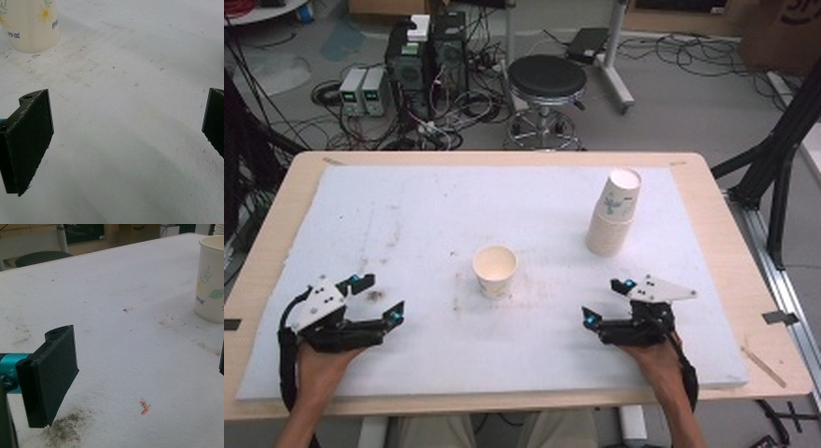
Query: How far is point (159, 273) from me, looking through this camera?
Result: 0.356 m.
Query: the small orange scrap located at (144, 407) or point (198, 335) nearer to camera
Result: The small orange scrap located at (144, 407).
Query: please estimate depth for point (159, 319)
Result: 0.236 m.
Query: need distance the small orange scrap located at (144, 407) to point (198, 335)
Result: 0.107 m.
